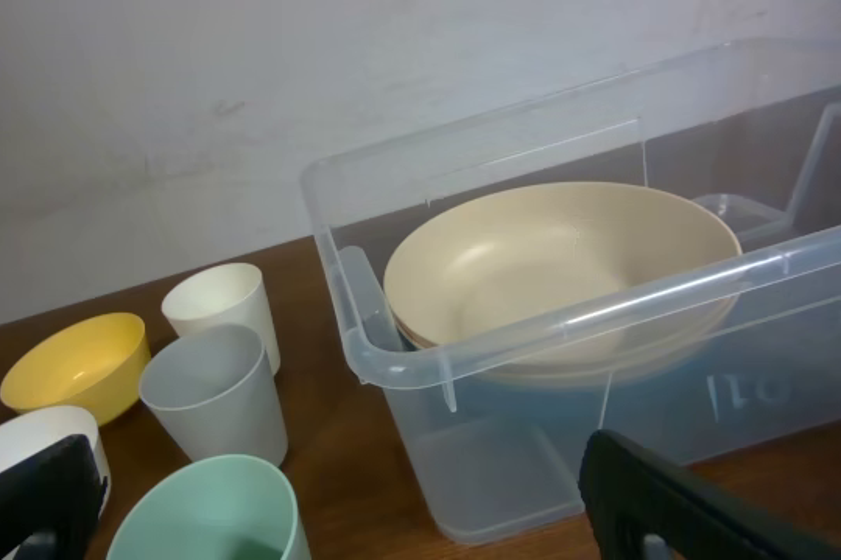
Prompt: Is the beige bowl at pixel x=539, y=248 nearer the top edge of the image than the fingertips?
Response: Yep.

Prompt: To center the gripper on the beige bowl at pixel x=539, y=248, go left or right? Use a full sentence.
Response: Aligning the TCP with the beige bowl at pixel x=539, y=248 requires a shift to the right.

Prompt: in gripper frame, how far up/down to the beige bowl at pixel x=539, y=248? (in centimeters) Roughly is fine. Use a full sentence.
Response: The TCP, moving up or down in the gripper's frame to center on the beige bowl at pixel x=539, y=248, needs to go 8 cm down.

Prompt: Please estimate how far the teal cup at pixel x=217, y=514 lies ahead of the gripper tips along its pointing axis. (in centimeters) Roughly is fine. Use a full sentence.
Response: Depth-wise, along the approach, the teal cup at pixel x=217, y=514 lies in front of the fingers by 9 cm.

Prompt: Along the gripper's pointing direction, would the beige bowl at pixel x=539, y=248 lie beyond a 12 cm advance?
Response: yep

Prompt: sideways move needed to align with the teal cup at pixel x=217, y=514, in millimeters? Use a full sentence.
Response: Centering the tool tip on the teal cup at pixel x=217, y=514 calls for a sideways translation of 59 mm to the left.

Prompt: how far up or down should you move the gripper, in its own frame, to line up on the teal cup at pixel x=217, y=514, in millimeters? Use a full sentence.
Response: The gripper's vertical error to the teal cup at pixel x=217, y=514, expressed in its own frame, is 127 mm down.

